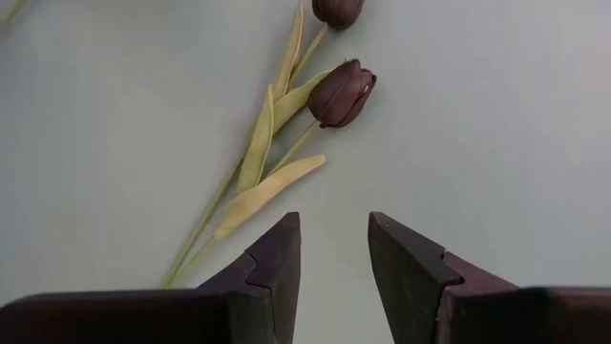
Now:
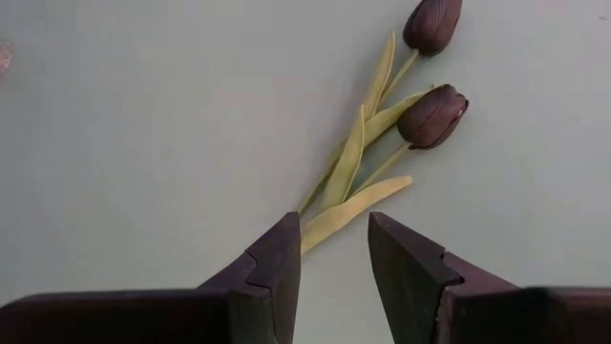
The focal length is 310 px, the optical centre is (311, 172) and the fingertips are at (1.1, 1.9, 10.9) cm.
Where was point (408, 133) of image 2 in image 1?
[316, 112]
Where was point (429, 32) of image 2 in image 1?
[333, 5]
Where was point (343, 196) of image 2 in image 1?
[256, 178]
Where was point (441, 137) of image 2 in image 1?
[349, 114]
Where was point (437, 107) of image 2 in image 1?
[341, 84]
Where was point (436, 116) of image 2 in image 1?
[340, 93]
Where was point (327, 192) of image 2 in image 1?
[242, 176]
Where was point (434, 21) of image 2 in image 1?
out of view
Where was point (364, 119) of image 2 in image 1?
[273, 100]
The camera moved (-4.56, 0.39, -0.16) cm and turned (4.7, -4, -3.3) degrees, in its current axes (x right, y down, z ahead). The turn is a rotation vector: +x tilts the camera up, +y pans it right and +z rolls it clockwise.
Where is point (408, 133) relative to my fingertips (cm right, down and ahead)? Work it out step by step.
In image 1: (316, 112)
Lens distortion: small
With the camera's turn undone = (316, 112) rotated by (-4.7, 4, 3.3) degrees = (340, 139)
Disparity in x = 340 - 408 = -68 px
Pixels from centre = 340 - 311 = 29 px
Depth = (focal length × move right - pixels from centre × move ahead) / disparity = (310 × (-4.56) - 29 × (-0.16)) / (-68) = (-1413.6 - (-4.64)) / (-68) = -1408.96 / (-68) = 20.7 cm
Right of the camera = (x - centre x) × depth / focal length = (408 - 311) × 20.7 / 310 = 6.5 cm
Down from the camera = (y - centre y) × depth / focal length = (133 - 172) × 20.7 / 310 = -2.6 cm
From the fingertips = (right, down, depth) - fingertips = (6.5, -2.6, 20.7) - (1.1, 1.9, 10.9) = (5.4, -4.5, 9.8) cm
Between the fingers? no
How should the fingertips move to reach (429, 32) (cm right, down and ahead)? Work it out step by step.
In image 1: (333, 5)
Lens distortion: small
With the camera's turn undone = (333, 5) rotated by (-4.7, 4, 3.3) degrees = (362, 37)
Disparity in x = 362 - 429 = -67 px
Pixels from centre = 362 - 311 = 51 px
Depth = (focal length × move right - pixels from centre × move ahead) / disparity = (310 × (-4.56) - 51 × (-0.16)) / (-67) = (-1413.6 - (-8.16)) / (-67) = -1405.44 / (-67) = 21.0 cm
Right of the camera = (x - centre x) × depth / focal length = (429 - 311) × 21.0 / 310 = 8.0 cm
Down from the camera = (y - centre y) × depth / focal length = (32 - 172) × 21.0 / 310 = -9.5 cm
From the fingertips = (right, down, depth) - fingertips = (8.0, -9.5, 21.0) - (1.1, 1.9, 10.9) = (6.9, -11.4, 10.1) cm
Between the fingers? no
